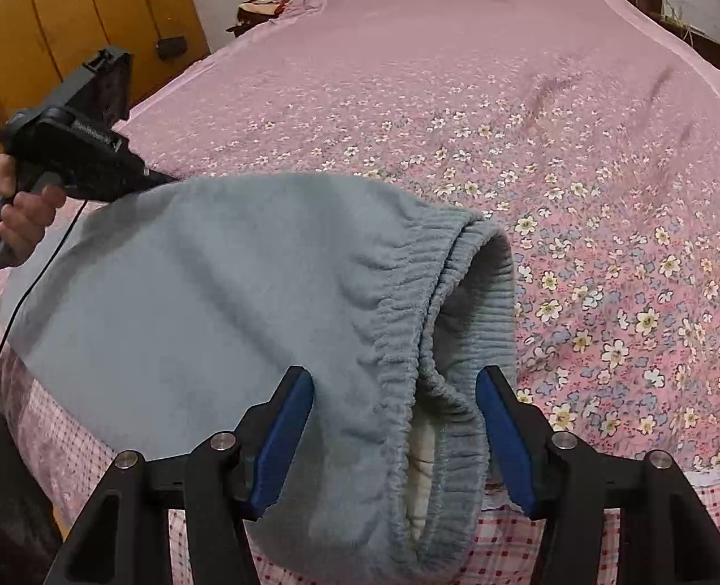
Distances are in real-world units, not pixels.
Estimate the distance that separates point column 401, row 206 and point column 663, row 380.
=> about 0.145 metres
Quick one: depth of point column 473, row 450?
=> about 0.111 metres
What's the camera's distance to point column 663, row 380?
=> about 0.107 metres
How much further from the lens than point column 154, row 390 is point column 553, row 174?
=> about 0.038 metres
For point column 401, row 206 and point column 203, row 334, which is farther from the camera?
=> point column 203, row 334
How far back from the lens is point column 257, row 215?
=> about 0.184 metres
